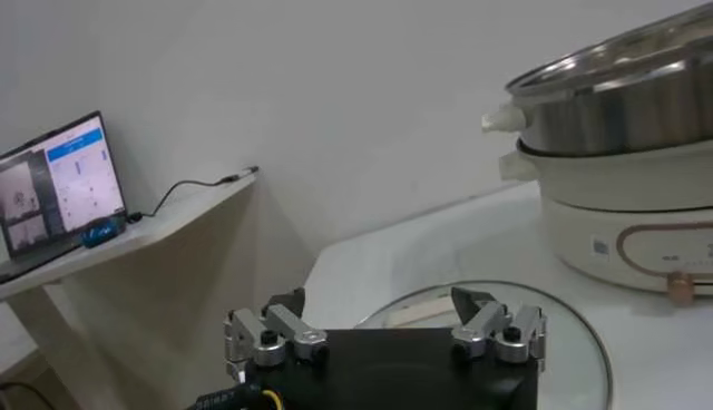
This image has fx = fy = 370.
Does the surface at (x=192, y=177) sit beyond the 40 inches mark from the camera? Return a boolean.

false

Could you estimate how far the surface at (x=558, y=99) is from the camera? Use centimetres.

32.5 centimetres

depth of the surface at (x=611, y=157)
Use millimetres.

304 millimetres

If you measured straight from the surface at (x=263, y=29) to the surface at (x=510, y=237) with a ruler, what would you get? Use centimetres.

58.4 centimetres

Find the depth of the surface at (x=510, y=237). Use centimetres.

54.9 centimetres

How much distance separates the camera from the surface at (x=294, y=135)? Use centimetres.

75.6 centimetres

